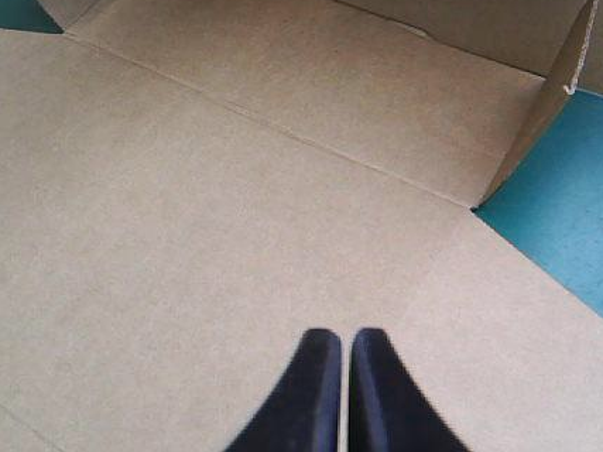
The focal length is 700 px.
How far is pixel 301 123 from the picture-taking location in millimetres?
367

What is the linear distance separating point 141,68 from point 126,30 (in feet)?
0.117

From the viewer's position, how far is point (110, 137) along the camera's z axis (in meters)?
0.375

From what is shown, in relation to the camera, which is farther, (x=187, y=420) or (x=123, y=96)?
(x=123, y=96)

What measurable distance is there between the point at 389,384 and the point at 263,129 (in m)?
0.281

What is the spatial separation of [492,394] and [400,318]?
0.048 meters

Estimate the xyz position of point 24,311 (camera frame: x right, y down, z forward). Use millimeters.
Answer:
(-124, 38, 323)

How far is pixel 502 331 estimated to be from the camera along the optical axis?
0.960 ft

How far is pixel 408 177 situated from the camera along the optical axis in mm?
341

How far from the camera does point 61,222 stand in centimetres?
34.8

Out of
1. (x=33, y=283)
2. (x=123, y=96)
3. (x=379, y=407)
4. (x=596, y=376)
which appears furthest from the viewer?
(x=123, y=96)

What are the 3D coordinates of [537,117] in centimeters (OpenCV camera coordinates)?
(10.7, -4.9, 31.0)

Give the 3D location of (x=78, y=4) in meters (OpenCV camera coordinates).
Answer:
(-0.135, -0.134, 0.426)

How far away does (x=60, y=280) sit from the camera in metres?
0.330

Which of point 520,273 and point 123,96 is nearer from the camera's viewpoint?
point 520,273

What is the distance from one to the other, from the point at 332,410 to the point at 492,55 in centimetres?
32.2

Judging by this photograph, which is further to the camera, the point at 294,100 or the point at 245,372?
the point at 294,100

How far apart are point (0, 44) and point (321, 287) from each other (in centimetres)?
25.7

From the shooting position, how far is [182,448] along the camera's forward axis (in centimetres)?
28.2

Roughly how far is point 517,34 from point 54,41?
26.7cm

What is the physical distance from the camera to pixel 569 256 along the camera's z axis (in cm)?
30.9

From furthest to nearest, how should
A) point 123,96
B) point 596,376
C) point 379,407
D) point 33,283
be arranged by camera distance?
point 123,96 > point 33,283 > point 596,376 > point 379,407

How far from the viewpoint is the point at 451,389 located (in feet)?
0.924
